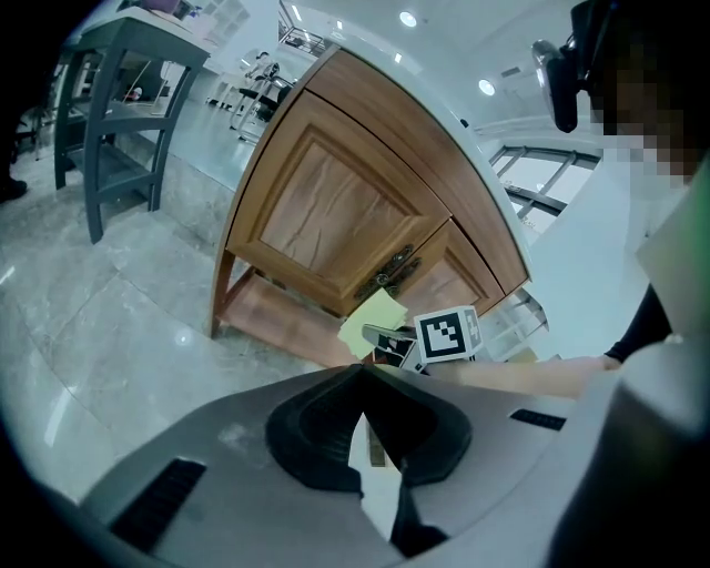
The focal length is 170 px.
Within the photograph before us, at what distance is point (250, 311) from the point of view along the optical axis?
47.6 cm

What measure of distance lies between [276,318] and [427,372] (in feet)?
1.58

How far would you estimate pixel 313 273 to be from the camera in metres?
0.30

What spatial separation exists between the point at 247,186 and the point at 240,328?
40.1 centimetres

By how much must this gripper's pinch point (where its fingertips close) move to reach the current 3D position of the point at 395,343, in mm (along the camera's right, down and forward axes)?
(51, 42, 145)

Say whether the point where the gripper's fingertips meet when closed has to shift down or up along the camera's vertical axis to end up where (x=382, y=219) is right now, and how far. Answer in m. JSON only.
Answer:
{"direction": "up", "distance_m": 0.151}

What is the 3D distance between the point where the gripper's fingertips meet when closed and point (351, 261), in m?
0.20

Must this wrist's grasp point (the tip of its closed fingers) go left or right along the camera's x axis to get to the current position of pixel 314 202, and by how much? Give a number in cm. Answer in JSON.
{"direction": "left", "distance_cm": 7.2}

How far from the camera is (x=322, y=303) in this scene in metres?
0.33

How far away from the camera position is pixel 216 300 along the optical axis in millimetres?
351

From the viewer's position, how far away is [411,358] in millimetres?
218

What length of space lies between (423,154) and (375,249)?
0.16 meters

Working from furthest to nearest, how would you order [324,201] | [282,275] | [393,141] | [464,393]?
[282,275]
[324,201]
[393,141]
[464,393]

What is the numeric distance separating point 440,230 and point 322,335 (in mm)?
519

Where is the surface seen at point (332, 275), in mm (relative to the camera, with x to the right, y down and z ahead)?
(-47, -14, 303)

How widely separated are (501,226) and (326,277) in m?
0.33

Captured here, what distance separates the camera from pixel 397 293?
0.32 meters

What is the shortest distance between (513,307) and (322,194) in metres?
2.47

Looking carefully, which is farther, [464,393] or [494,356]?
[494,356]

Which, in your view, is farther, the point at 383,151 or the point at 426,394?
the point at 383,151

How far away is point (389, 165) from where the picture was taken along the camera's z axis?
194mm

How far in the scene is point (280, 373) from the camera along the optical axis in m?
0.53

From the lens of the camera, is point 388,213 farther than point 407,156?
Yes

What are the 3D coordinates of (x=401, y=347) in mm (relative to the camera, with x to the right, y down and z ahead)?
(67, 101, 248)

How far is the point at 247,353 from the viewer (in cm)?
49.6

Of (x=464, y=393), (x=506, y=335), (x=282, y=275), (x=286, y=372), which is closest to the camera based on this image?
(x=464, y=393)

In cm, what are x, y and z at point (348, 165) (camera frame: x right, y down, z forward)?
(-1.3, -15.9, 19.9)
